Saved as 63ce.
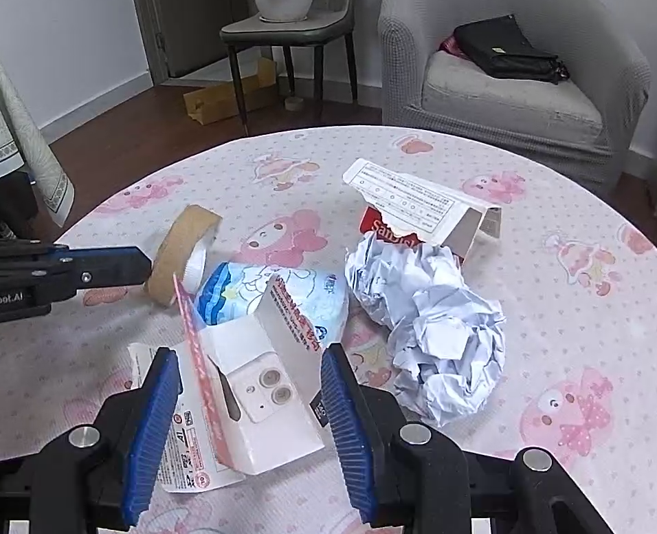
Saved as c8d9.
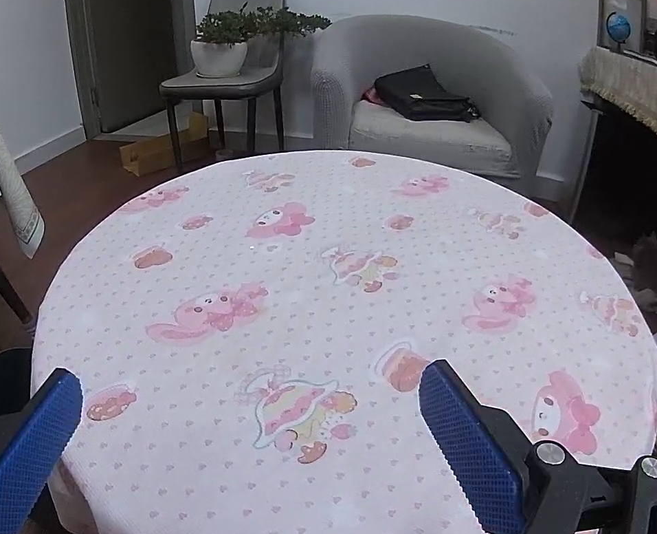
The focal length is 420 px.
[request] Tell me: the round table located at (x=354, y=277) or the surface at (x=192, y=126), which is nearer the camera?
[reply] The round table located at (x=354, y=277), it seems.
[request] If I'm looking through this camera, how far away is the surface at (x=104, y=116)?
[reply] 2.213 m, roughly.
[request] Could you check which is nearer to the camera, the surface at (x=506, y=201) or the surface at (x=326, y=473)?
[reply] That would be the surface at (x=326, y=473).
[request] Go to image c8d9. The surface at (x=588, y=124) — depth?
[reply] The camera is 1.278 m from the surface at (x=588, y=124).
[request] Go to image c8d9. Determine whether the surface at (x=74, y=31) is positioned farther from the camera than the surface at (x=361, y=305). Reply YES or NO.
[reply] YES
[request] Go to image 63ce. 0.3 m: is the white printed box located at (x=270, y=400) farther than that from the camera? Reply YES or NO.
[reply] NO
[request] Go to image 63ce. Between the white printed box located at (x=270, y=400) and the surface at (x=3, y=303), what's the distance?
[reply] Roughly 0.115 m in a straight line.
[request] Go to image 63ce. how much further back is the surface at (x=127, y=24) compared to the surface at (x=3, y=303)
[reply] About 1.733 m.
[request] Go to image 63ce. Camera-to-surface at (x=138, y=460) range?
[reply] 0.068 m from the camera.
